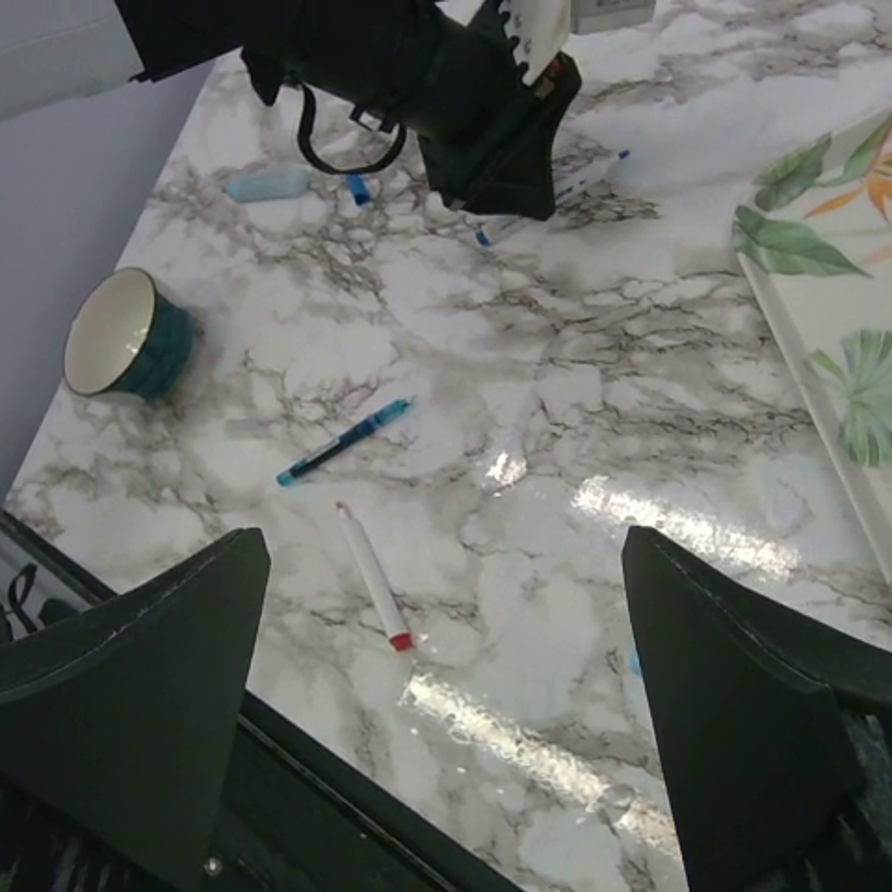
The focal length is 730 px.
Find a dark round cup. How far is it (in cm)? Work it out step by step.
Pixel: (132, 335)
Edge pixels: (101, 393), (159, 291)
Size in pixels = √((159 − 101)² + (393 − 291)²) = 117 px
Real size ≈ 9.2 cm
Depth = focal length × real size ÷ size in pixels = 730 × 9.2 ÷ 117 = 57.4 cm
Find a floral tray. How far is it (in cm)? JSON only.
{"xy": [876, 354], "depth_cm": 35.2}
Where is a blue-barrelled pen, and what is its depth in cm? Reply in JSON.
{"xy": [344, 441], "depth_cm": 50.4}
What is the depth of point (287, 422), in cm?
54.7
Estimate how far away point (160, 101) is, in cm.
75.7
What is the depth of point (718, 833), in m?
0.093
